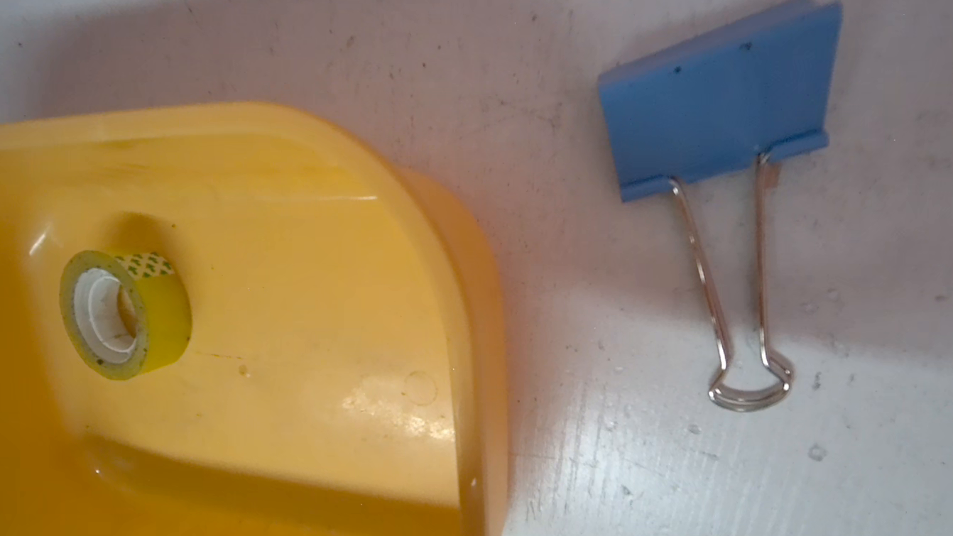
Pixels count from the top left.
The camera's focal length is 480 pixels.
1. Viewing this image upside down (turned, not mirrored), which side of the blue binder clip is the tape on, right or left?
Right
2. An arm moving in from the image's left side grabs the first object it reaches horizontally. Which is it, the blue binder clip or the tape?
The tape
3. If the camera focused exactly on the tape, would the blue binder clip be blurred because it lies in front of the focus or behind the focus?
In front of the focus
